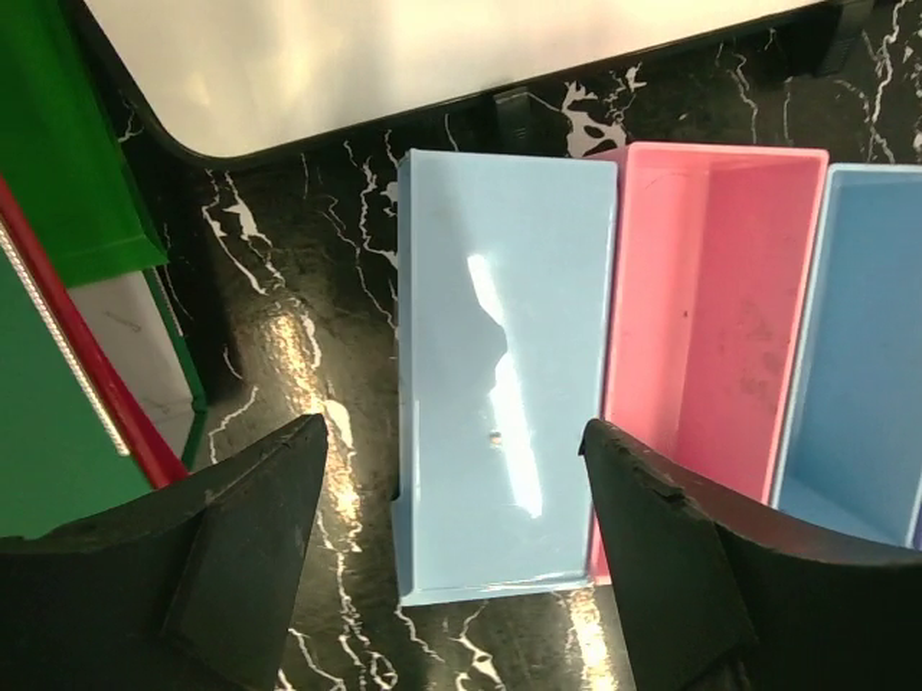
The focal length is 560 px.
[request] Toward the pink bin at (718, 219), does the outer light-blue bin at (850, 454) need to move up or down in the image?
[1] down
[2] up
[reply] 2
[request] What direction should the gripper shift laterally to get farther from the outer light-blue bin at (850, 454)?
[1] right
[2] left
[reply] 2
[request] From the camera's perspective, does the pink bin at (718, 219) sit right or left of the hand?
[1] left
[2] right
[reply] 2
